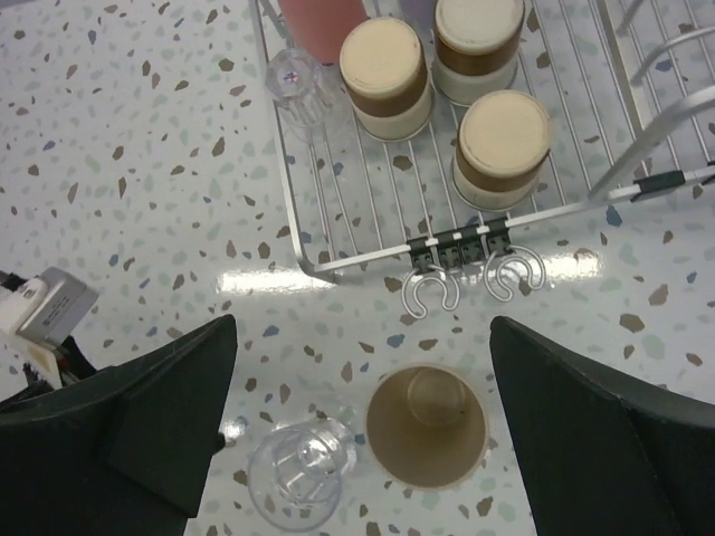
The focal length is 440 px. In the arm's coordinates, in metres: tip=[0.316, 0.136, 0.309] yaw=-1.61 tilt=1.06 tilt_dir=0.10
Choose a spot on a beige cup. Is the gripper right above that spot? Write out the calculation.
Beige cup: at (426, 421)
Going straight down, the gripper lands at: (436, 342)
Gap right in the picture ≈ -0.012 m
Gap up in the picture ≈ -0.077 m
Picture right, in the arm's axes = (cos(yaw), sin(yaw)) = (cos(-1.61), sin(-1.61)) = (-0.039, -0.999)
Picture up, in the arm's axes = (-sin(yaw), cos(yaw)) = (0.999, -0.039)
Move = gap right · picture right + gap up · picture up = -0.012 · (-0.039, -0.999) + (-0.077) · (0.999, -0.039) = (-0.076, 0.015) m
Goal = tip + move = (0.316, 0.136) + (-0.076, 0.015) = (0.240, 0.151) m
Distance to move = √((-0.076)² + 0.015²) = 0.077 m
Lined up (within 0.02 m)? 0.077 ≥ 0.02, so no
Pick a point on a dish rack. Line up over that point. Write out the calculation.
Dish rack: at (629, 97)
Going straight down, the gripper lands at: (436, 342)
Gap right in the picture ≈ 0.122 m
Gap up in the picture ≈ 0.125 m
Picture right, in the arm's axes = (cos(yaw), sin(yaw)) = (cos(-1.61), sin(-1.61)) = (-0.039, -0.999)
Picture up, in the arm's axes = (-sin(yaw), cos(yaw)) = (0.999, -0.039)
Move = gap right · picture right + gap up · picture up = 0.122 · (-0.039, -0.999) + 0.125 · (0.999, -0.039) = (0.120, -0.127) m
Goal = tip + move = (0.316, 0.136) + (0.120, -0.127) = (0.436, 0.009) m
Distance to move = √(0.120² + (-0.127)²) = 0.175 m
Lined up before moving (within 0.02 m)? 0.175 ≥ 0.02, so no
